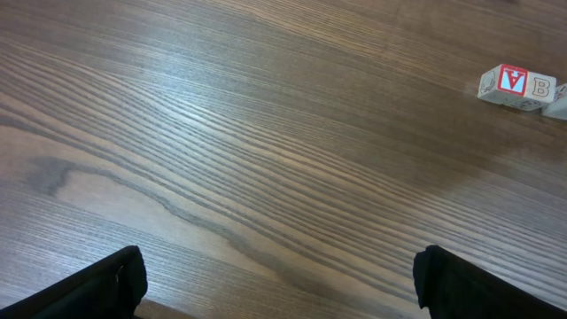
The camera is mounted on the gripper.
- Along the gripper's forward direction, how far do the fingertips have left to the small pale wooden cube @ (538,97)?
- About 22.8 cm.
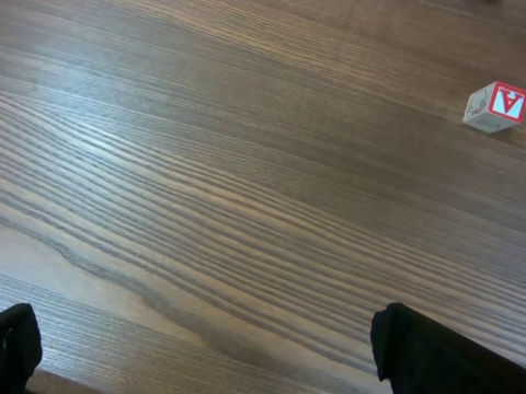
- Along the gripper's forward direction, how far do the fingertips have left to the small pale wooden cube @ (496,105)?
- About 23.4 cm.
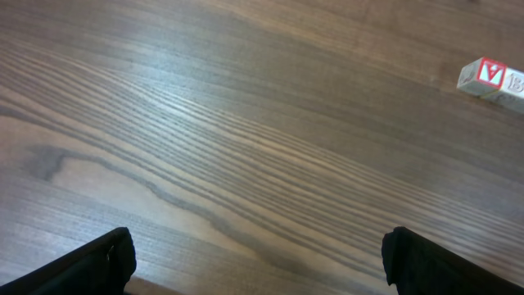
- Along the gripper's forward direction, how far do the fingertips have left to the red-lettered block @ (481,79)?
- About 23.2 cm.
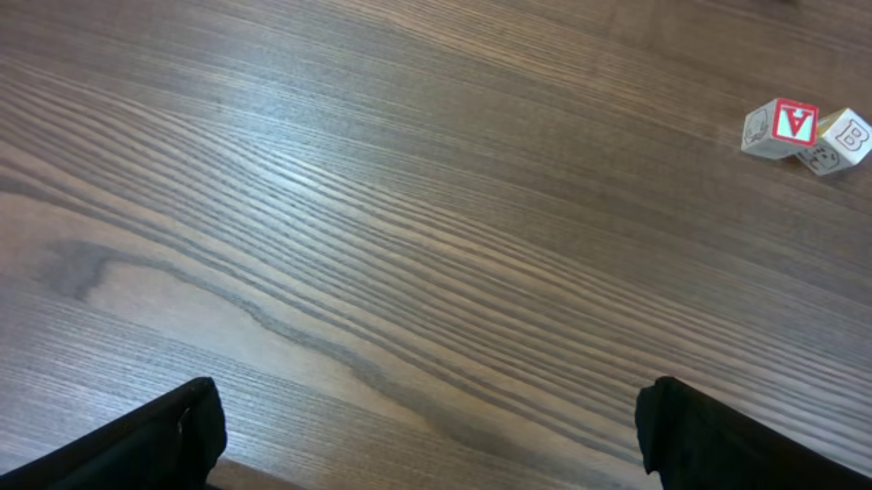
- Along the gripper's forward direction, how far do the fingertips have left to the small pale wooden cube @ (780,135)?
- About 23.2 cm.
